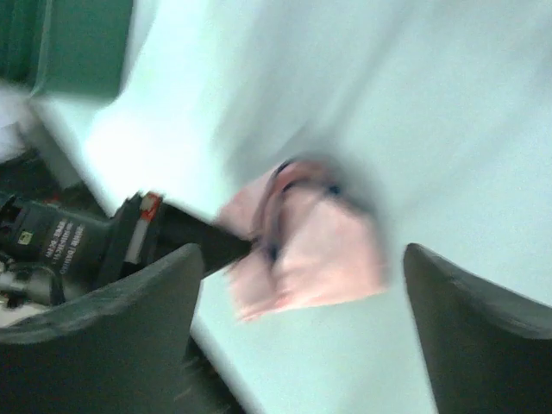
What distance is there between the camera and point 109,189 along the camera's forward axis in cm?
45.1

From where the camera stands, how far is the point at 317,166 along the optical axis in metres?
0.282

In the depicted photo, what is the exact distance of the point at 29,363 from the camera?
5.9 centimetres

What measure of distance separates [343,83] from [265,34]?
0.299ft

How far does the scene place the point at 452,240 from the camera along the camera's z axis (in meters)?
0.224

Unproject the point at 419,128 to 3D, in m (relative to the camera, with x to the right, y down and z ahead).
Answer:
(0.094, -0.052, 0.236)

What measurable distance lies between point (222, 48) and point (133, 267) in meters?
0.216

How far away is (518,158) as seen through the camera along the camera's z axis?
202 mm

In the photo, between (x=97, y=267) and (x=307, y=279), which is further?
(x=307, y=279)

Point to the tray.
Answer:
[39,43]

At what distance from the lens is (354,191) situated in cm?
26.3

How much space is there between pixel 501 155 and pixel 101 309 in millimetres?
217

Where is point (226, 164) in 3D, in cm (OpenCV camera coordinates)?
(-4.4, -3.8, 33.9)

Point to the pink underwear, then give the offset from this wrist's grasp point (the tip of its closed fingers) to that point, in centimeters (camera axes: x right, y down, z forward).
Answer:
(315,246), offset (1.9, 1.2, 12.8)

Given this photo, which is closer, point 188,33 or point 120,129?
point 188,33

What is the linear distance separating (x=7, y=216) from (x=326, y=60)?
0.229 meters

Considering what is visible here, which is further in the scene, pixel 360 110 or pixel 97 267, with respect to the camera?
pixel 360 110

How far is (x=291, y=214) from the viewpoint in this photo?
29.1cm

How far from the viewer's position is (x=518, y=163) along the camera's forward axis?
0.202 meters
